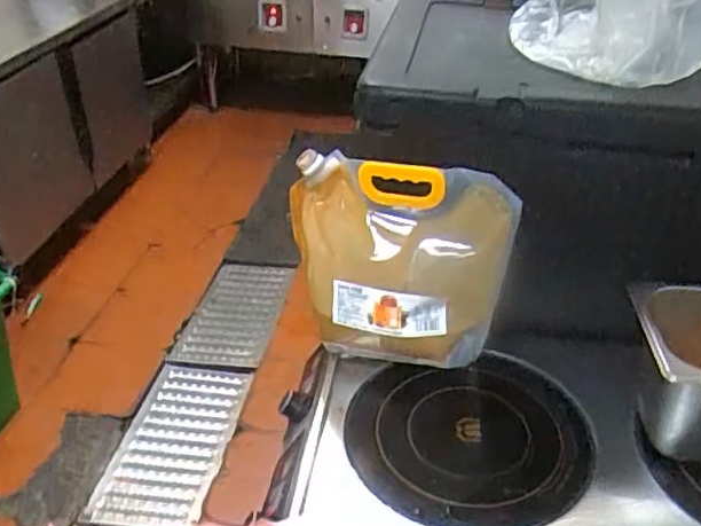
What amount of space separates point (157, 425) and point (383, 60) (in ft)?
4.849

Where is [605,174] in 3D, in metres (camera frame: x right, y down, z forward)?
(0.318, -0.110, 0.858)

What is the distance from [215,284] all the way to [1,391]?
874mm

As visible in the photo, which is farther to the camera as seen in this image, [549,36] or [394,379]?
[549,36]

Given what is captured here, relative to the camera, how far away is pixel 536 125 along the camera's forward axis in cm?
84.1

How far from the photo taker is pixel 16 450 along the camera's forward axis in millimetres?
2022

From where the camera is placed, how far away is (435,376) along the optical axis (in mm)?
898

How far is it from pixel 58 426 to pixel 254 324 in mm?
732

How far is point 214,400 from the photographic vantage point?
7.319 feet

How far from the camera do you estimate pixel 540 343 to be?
100.3cm

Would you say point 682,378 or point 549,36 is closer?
point 682,378

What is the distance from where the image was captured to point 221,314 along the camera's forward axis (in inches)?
105.35

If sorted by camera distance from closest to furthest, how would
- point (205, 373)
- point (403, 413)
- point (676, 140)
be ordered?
point (676, 140) → point (403, 413) → point (205, 373)

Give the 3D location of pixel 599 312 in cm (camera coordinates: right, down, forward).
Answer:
(34.5, 6.8, 95.4)

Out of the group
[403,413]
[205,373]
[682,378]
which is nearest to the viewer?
[682,378]

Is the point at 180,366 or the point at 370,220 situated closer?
the point at 370,220

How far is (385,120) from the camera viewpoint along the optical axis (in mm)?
921

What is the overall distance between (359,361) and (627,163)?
0.420m

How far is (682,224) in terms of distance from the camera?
0.860 m

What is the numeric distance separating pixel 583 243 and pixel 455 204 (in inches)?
8.32

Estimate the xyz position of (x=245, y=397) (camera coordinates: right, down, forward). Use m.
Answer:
(-0.326, 0.421, 2.255)

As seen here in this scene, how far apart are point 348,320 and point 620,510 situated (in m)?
0.556

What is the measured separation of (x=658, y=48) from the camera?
817 millimetres
